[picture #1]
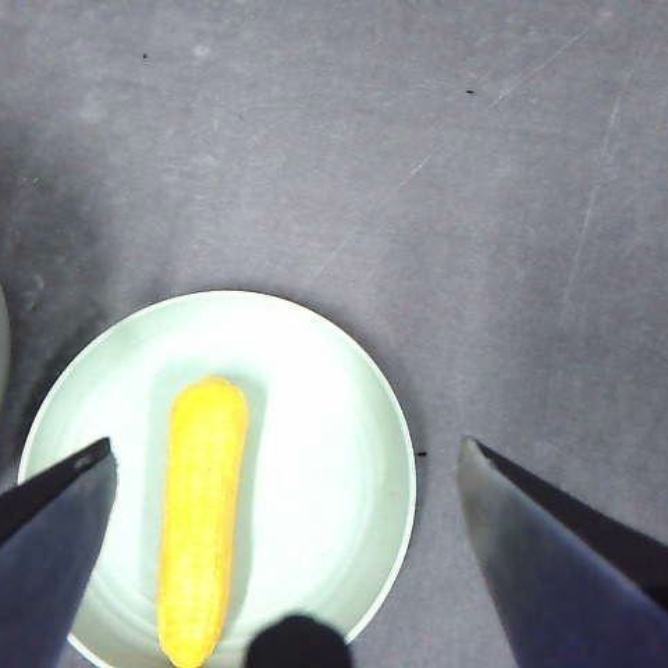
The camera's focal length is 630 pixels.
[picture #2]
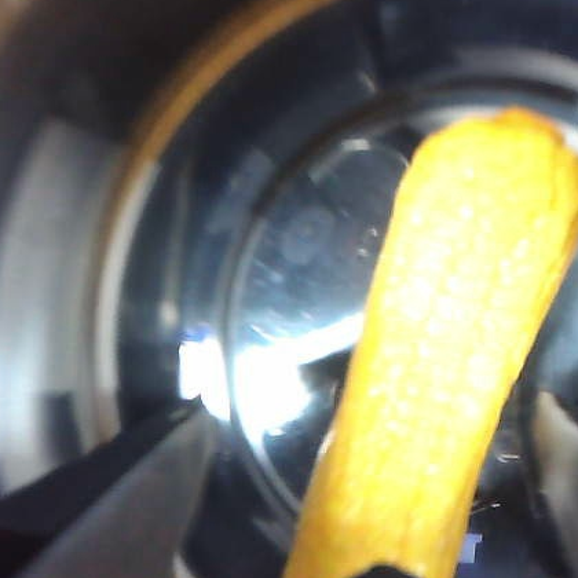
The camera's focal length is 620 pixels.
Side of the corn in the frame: right.
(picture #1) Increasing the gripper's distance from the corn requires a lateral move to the right.
